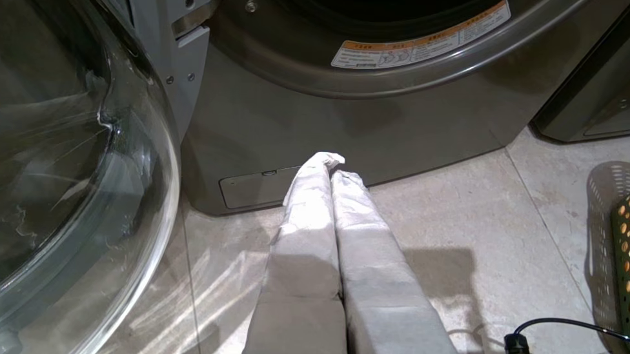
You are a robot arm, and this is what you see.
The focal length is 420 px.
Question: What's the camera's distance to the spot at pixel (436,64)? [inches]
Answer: 23 inches.

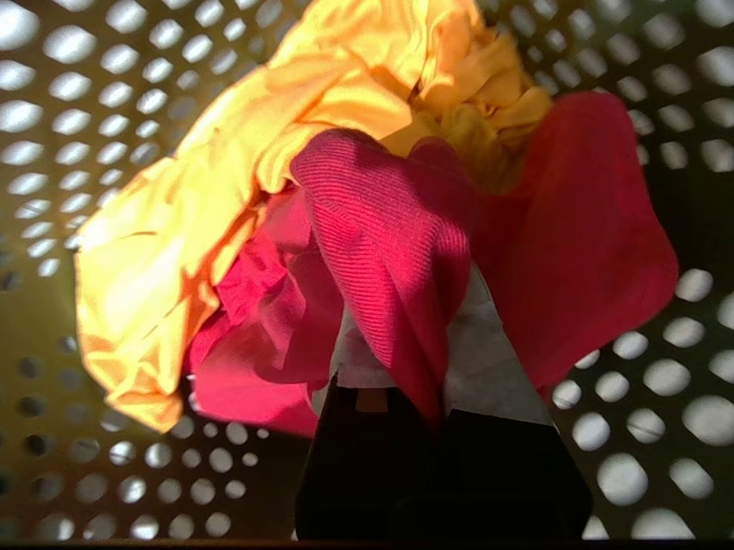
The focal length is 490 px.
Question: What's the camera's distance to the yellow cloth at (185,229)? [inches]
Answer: 12 inches.

